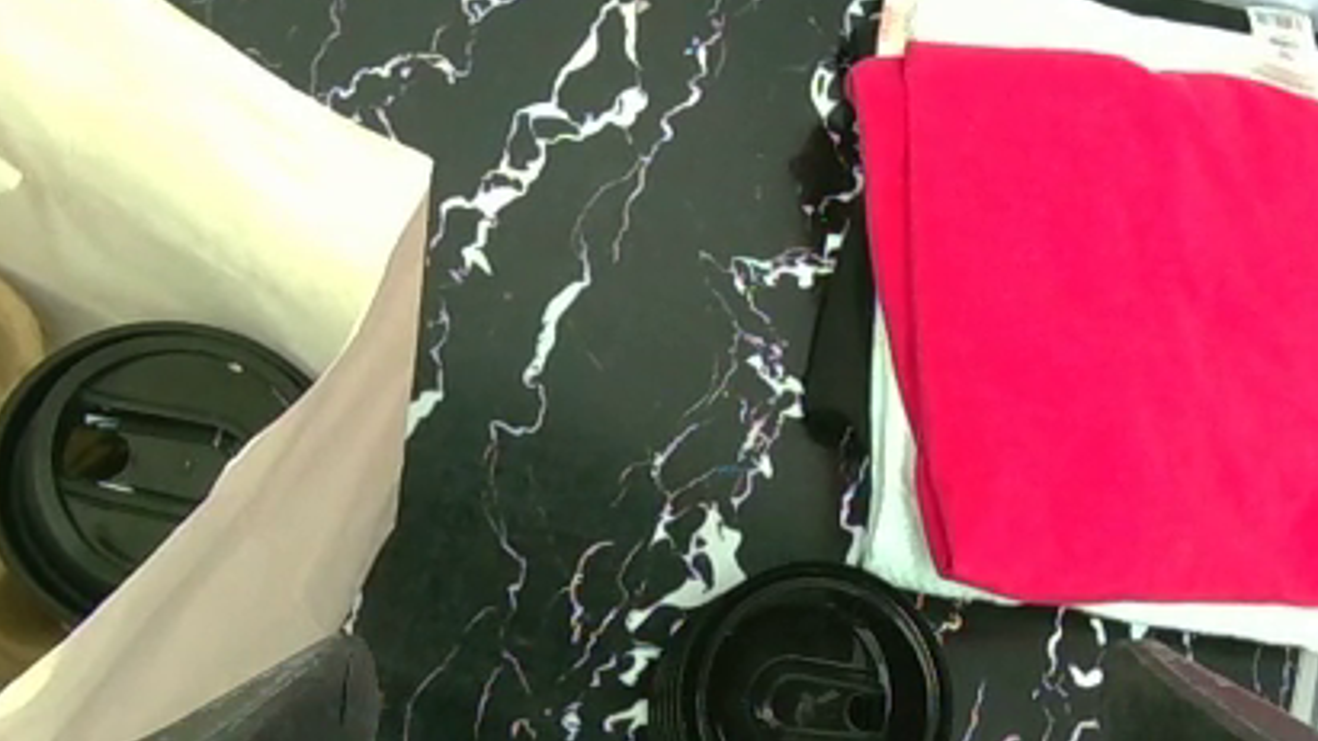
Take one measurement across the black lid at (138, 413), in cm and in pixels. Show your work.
Physical size: about 7.5 cm
Edge pixels: (1, 551), (221, 331)
Apparent size = sqrt((221 - 1)^2 + (551 - 331)^2) = 311 px
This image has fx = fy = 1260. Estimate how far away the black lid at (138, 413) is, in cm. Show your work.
Depth = focal length * physical size / apparent size = 1260 * 7.5 / 311 = 30.4 cm
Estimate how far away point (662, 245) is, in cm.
50.6
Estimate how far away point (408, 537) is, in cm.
44.7
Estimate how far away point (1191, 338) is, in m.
0.497
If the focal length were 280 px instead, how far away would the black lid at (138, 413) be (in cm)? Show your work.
Depth = focal length * physical size / apparent size = 280 * 7.5 / 311 = 6.8 cm
